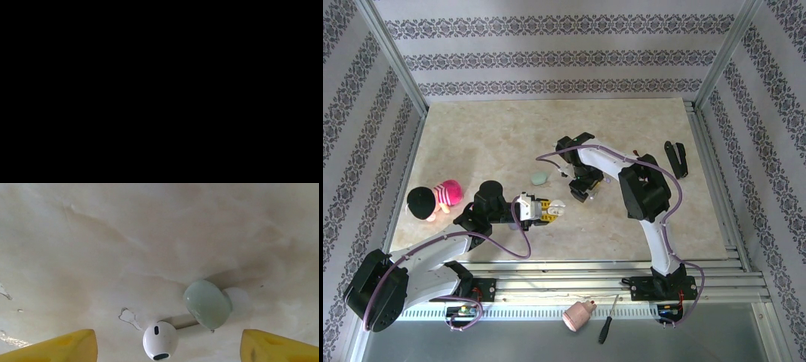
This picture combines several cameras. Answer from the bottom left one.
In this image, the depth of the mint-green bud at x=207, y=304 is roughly 8.8 cm.
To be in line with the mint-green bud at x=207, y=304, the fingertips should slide 1.4 cm to the right.
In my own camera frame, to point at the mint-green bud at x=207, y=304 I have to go up.
